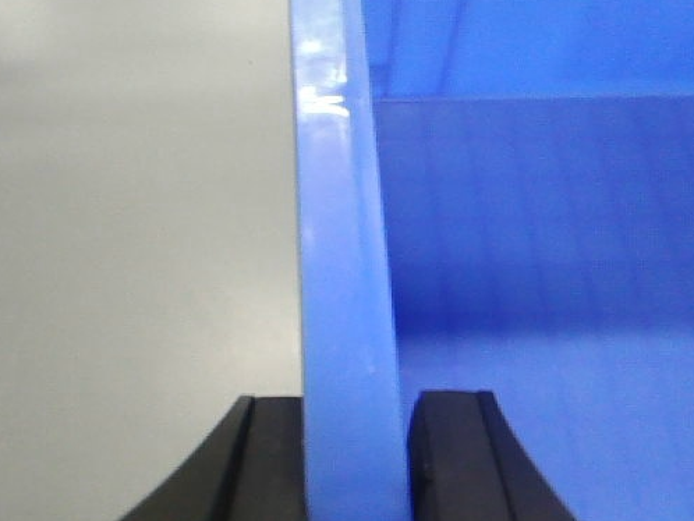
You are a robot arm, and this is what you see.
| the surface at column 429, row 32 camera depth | 29.9 centimetres |
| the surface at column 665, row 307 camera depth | 28.2 centimetres |
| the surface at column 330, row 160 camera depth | 10.9 centimetres |
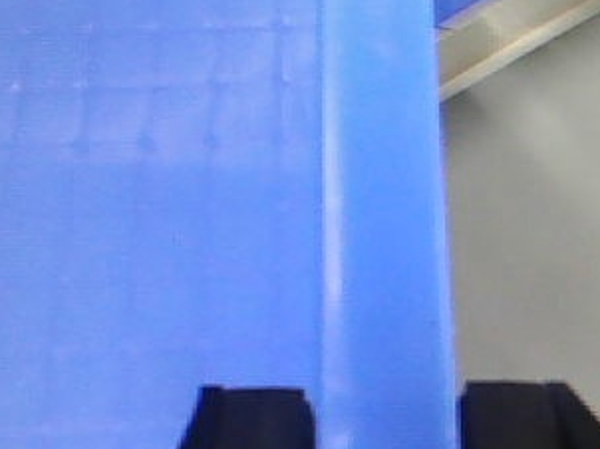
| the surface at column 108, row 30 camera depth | 30.6 centimetres |
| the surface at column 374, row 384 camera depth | 9.7 centimetres |
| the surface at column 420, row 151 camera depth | 11.3 centimetres |
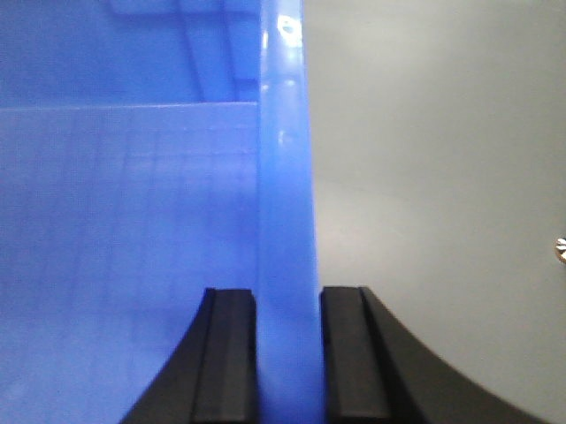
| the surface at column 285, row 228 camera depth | 9.9 centimetres |
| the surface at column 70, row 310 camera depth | 25.3 centimetres |
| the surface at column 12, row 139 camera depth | 31.6 centimetres |
